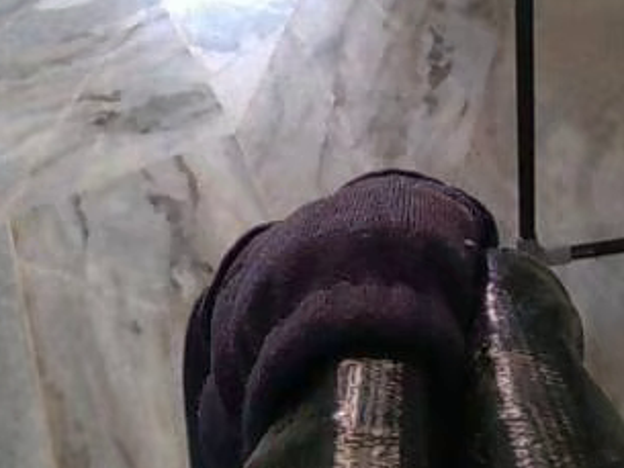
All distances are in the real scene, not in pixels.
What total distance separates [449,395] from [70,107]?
1.158 meters

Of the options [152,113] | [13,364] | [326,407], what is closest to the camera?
[326,407]

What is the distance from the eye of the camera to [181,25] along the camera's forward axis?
1238 millimetres

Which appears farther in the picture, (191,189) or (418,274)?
(191,189)

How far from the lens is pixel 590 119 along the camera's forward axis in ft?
3.426

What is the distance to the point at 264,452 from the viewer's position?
64mm

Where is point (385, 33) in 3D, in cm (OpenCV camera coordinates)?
(10.6, -28.1, 118.1)

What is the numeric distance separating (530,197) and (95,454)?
0.514 metres

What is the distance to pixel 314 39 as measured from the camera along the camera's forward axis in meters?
1.188

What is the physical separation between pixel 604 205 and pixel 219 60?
559mm

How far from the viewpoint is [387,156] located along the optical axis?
104.6 cm

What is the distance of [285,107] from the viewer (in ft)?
3.666

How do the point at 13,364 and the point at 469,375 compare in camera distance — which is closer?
the point at 469,375

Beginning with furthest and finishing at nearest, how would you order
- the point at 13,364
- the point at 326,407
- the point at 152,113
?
the point at 152,113, the point at 13,364, the point at 326,407

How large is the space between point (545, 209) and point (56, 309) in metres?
0.574

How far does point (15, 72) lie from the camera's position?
1.215m

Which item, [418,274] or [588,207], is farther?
[588,207]

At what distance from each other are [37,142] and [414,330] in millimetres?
1130

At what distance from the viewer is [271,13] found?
1232 mm

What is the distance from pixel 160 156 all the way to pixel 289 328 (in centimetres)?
104.2

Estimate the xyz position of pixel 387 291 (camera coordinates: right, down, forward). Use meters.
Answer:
(0.007, 0.005, 0.072)

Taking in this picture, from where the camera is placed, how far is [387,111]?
109.2 cm

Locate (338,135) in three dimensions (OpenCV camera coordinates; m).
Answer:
(0.036, -0.124, 1.077)
